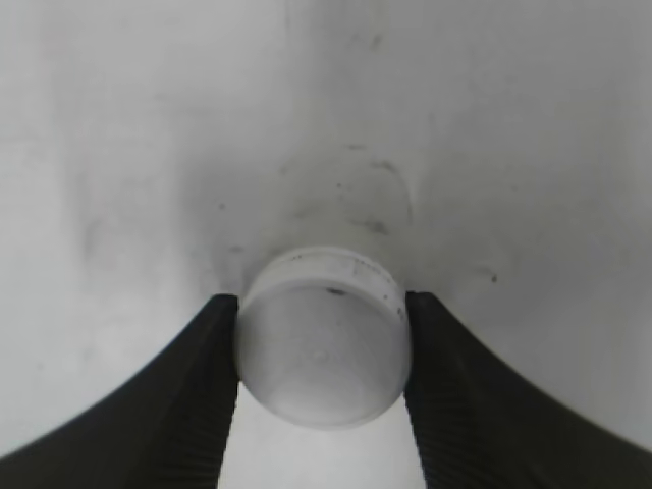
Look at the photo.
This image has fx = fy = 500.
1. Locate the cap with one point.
(323, 351)
